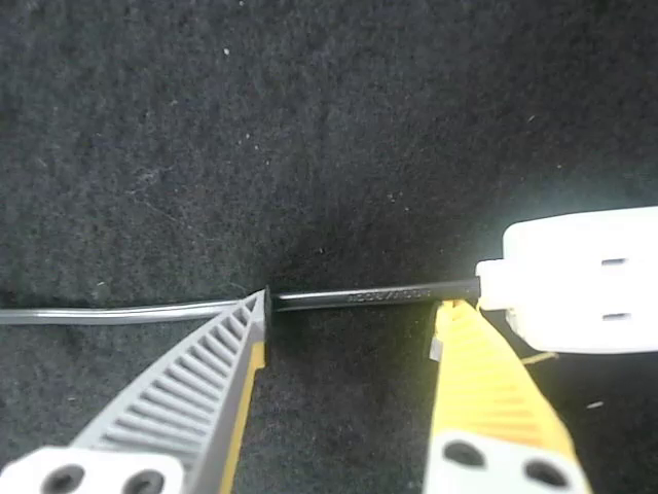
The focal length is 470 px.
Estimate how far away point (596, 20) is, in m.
0.108
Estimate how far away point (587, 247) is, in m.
0.095
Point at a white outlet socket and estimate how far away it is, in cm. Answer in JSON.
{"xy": [576, 279], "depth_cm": 9.6}
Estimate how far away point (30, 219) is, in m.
0.124
